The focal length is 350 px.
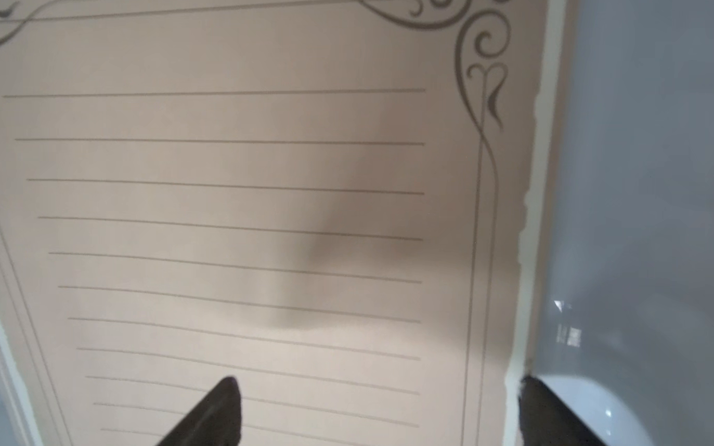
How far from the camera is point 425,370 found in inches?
4.20

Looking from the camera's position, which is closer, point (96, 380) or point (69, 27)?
point (69, 27)

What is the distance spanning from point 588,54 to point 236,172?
90 millimetres

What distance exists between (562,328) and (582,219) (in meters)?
0.029

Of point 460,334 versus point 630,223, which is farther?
point 460,334

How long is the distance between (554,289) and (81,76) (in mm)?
139

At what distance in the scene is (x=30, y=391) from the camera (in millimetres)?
157

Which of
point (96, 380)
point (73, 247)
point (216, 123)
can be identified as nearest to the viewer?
point (216, 123)

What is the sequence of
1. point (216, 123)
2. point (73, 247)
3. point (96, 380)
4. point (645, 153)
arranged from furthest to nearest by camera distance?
point (96, 380) → point (73, 247) → point (216, 123) → point (645, 153)

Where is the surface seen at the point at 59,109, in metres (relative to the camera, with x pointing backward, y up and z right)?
(-0.107, 0.032, -0.088)

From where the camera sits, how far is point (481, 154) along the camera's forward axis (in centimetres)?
8.1

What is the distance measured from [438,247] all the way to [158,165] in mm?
83

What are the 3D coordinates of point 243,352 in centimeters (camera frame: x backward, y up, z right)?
(-12.2, -3.9, -3.7)

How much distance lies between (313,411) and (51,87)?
0.402ft

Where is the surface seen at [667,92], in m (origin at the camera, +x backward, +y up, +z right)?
(-0.067, 0.025, 0.064)

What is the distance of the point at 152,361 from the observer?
0.134m

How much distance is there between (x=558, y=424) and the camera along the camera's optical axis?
0.250 ft

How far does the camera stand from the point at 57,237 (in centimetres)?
12.5

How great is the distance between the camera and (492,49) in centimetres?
7.3

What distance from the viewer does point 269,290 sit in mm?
111

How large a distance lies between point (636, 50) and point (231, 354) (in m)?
0.136

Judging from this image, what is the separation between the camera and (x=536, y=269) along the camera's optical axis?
0.285ft

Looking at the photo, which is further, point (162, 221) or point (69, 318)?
point (69, 318)
